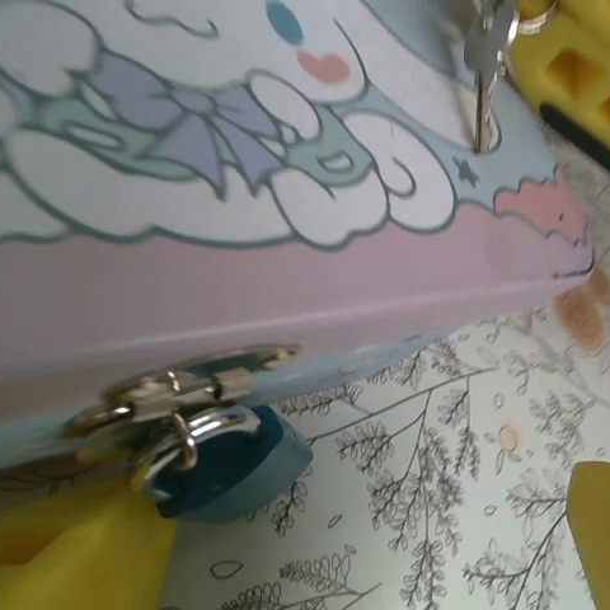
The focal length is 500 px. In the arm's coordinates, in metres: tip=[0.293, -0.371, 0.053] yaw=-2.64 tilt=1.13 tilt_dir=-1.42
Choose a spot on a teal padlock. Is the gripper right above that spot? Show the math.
Teal padlock: at (224, 464)
Spot straight below the gripper: (285, 514)
Gap right in the picture: about -0.027 m
Gap up in the picture: about 0.001 m
Picture right, in the arm's axes = (cos(yaw), sin(yaw)) = (cos(-2.64), sin(-2.64)) = (-0.877, -0.481)
Picture up, in the arm's axes = (-sin(yaw), cos(yaw)) = (0.481, -0.877)
Move = gap right * picture right + gap up * picture up = -0.027 * (-0.877, -0.481) + 0.001 * (0.481, -0.877) = (0.024, 0.012) m
Target = tip + move = (0.293, -0.371) + (0.024, 0.012) = (0.317, -0.359) m
Length of the move = sqrt(0.024^2 + 0.012^2) = 0.027 m
Lined up (within 0.02 m)? 0.027 >= 0.02, so no
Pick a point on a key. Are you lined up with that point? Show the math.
Key: at (483, 76)
Spot straight below the gripper: (285, 514)
Gap right in the picture: about -0.006 m (measured parallel to the ground, though from here the point appears right of the landing spot)
Gap up in the picture: about 0.065 m
Picture right, in the arm's axes = (cos(yaw), sin(yaw)) = (cos(-2.64), sin(-2.64)) = (-0.877, -0.481)
Picture up, in the arm's axes = (-sin(yaw), cos(yaw)) = (0.481, -0.877)
Move = gap right * picture right + gap up * picture up = -0.006 * (-0.877, -0.481) + 0.065 * (0.481, -0.877) = (0.037, -0.054) m
Target = tip + move = (0.293, -0.371) + (0.037, -0.054) = (0.330, -0.425) m
Length of the move = sqrt(0.037^2 + (-0.054)^2) = 0.065 m
Lined up (within 0.02 m)? 0.065 >= 0.02, so no
